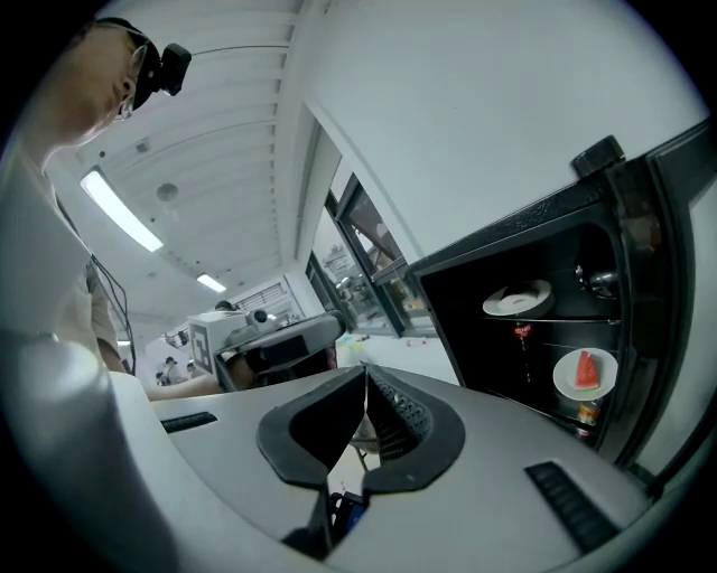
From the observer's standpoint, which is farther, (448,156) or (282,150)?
(282,150)

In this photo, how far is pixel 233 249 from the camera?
269.1cm

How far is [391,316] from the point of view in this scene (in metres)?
1.769

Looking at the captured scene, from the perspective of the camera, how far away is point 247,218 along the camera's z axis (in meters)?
2.276

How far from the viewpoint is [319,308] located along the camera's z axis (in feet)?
13.121

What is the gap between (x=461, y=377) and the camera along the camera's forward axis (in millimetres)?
353

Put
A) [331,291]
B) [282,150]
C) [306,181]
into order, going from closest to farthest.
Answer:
[282,150] → [306,181] → [331,291]

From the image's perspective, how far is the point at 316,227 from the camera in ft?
7.370

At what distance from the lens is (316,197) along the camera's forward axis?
6.018 ft

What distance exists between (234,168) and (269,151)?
17.44 inches

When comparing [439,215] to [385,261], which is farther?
[385,261]

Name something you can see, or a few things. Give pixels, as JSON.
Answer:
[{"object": "red wedge", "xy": [584, 366]}]

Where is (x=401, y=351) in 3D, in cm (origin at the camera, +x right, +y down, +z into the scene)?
(32.6, 63.2, 152.8)

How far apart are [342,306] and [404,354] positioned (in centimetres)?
191.4

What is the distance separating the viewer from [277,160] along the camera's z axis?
1.618 m

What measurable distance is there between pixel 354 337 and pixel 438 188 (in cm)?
250.9

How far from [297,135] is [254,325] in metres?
1.844

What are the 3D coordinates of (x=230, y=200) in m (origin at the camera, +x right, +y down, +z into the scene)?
(-1.834, -1.135, 1.762)
